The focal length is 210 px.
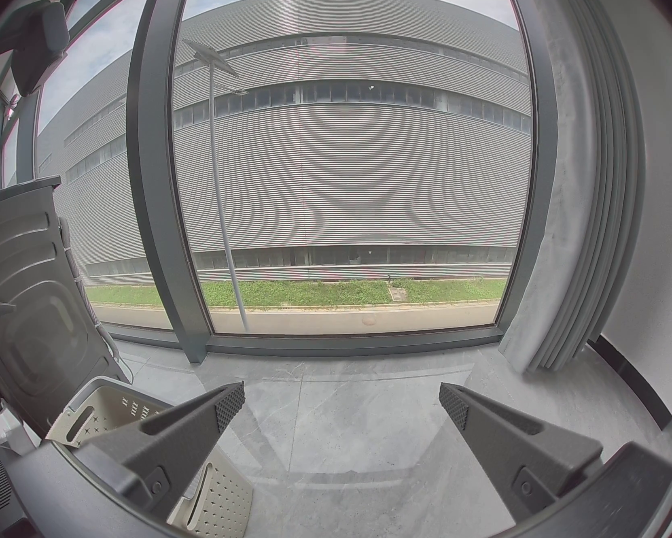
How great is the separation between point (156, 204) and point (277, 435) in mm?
867

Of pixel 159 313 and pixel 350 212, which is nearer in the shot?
pixel 350 212

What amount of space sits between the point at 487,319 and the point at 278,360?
3.437ft

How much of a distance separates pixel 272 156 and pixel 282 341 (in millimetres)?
739

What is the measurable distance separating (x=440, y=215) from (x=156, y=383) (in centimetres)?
135.1

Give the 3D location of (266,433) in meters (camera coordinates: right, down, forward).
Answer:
(-0.220, 0.516, 0.533)

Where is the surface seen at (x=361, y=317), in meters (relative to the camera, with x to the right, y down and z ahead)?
(0.111, 0.213, 0.897)

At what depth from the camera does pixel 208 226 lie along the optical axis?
733 millimetres

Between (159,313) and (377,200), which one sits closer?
(377,200)

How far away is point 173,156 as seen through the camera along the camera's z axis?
2.024 ft

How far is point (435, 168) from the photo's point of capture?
26.27 inches

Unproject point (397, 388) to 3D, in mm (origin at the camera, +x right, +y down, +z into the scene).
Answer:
(230, 441, 692)

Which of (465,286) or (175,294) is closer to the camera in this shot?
(175,294)

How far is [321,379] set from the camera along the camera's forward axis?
74.7 cm

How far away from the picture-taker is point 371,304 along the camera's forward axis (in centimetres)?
87.1

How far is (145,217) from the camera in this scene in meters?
0.544

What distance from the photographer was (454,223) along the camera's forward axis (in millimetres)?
744

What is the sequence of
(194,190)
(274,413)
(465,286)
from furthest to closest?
(465,286) → (194,190) → (274,413)

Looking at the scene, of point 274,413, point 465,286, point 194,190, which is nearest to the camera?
point 274,413

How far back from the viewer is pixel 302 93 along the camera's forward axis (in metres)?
0.569

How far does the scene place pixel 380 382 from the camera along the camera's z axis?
728 millimetres

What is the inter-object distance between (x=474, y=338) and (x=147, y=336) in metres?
1.674

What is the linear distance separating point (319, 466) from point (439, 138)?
1100 mm
